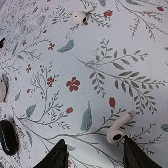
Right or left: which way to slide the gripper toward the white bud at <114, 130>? For the white bud at <114, 130>, it's right.
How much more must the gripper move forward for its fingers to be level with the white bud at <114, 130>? About 0.9 cm, forward only.
